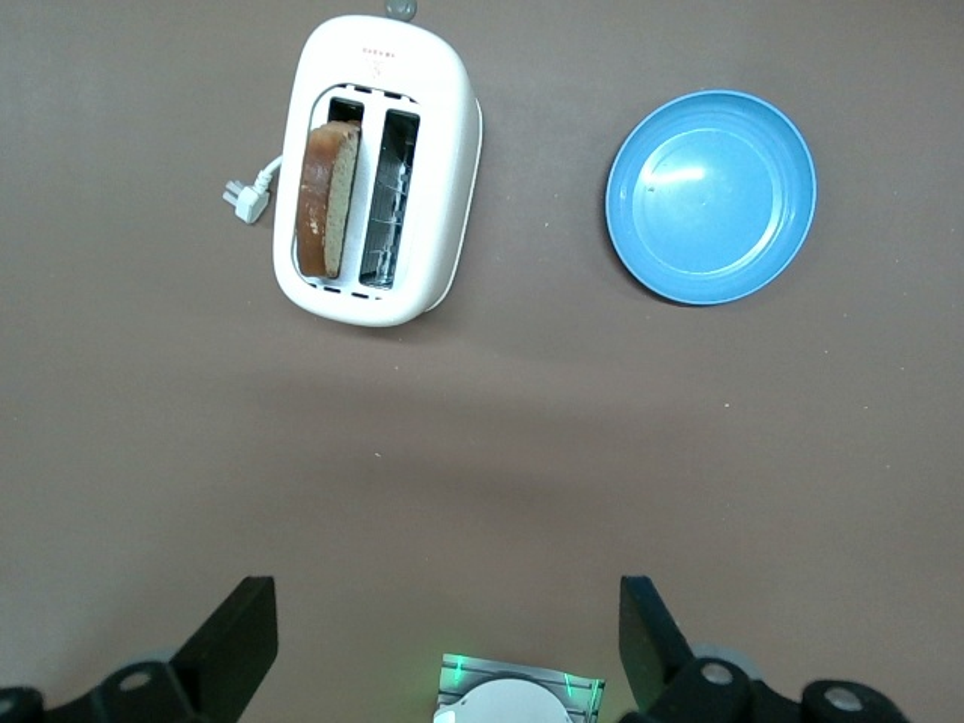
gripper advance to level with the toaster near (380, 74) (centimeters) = 26.9
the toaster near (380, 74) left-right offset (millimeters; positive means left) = +66
